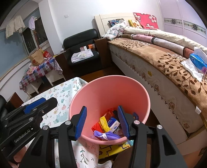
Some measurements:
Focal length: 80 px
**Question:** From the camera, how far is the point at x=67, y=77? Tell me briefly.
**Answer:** That's 1369 millimeters.

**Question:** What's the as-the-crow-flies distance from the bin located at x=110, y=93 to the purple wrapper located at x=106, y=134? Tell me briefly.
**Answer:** 161 millimeters or so.

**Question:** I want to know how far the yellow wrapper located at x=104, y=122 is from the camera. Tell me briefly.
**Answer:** About 316 millimeters.

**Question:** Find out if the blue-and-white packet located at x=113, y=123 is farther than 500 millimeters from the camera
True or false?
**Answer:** False

